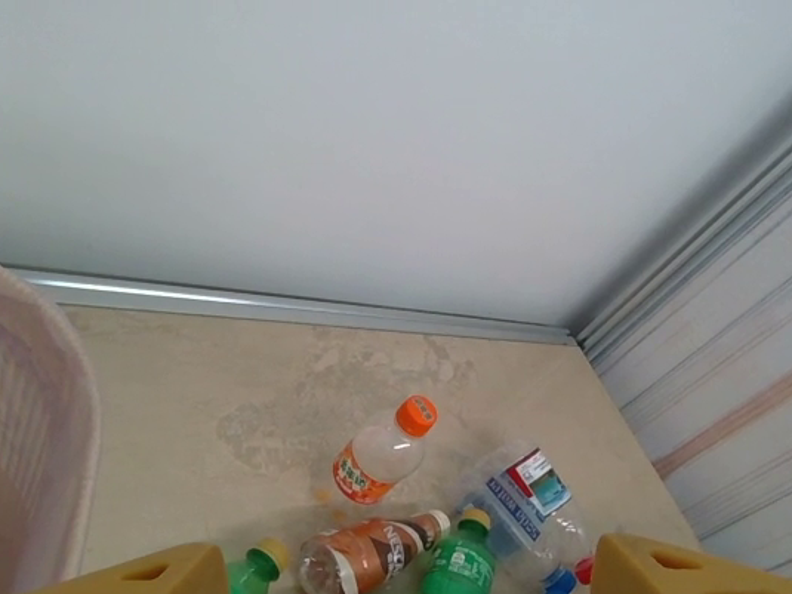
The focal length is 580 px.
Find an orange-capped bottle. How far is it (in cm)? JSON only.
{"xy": [384, 452], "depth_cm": 48.5}
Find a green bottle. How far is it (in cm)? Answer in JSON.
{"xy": [456, 584], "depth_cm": 50.8}
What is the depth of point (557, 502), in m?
0.633
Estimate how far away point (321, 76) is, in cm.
56.6
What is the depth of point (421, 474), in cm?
64.2
